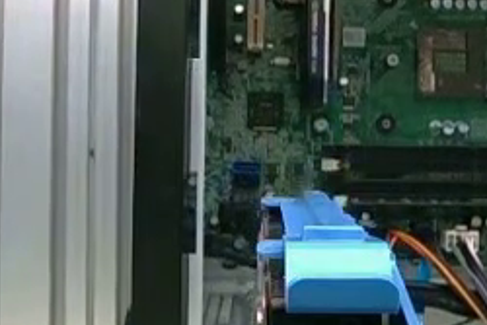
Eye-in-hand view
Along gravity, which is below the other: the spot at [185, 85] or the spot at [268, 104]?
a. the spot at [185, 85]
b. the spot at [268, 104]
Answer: b
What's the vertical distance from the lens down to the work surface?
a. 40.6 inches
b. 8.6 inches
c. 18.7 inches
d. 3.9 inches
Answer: c
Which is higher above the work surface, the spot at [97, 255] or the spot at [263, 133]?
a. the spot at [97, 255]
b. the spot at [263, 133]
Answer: b
